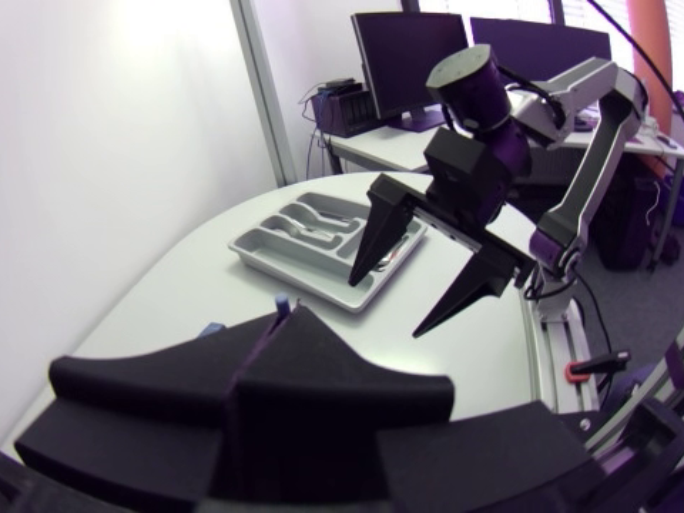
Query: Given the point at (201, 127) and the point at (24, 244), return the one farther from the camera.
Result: the point at (201, 127)
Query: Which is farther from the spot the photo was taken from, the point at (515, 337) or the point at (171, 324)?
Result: the point at (171, 324)
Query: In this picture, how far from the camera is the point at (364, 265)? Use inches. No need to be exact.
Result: 11in
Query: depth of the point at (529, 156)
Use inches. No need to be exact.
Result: 10in
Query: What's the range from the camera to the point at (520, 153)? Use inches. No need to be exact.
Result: 10in
